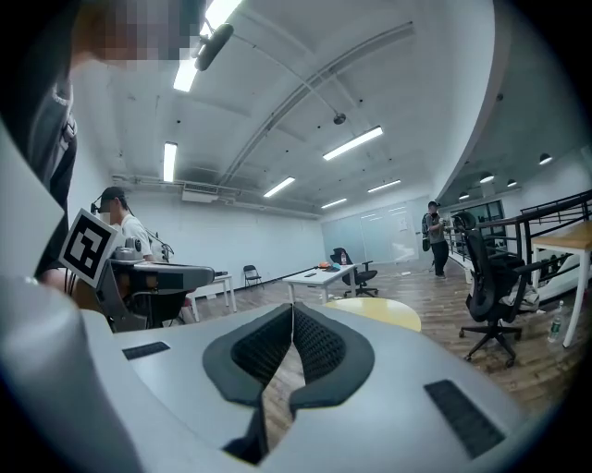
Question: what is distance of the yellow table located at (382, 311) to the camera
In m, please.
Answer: ~0.61 m.

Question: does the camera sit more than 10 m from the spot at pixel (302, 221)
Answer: No.

